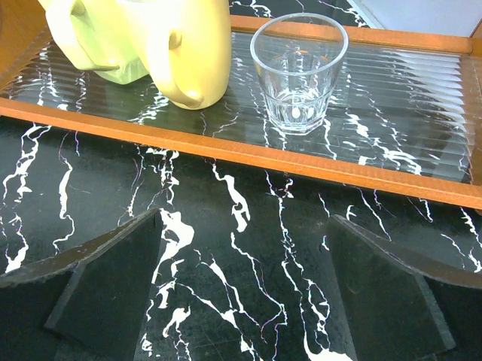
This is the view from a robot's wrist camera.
Work out how far the gripper fingertips are from the yellow mug at (x=179, y=37). Roughly is fine. Spell it out.
Answer:
Five inches
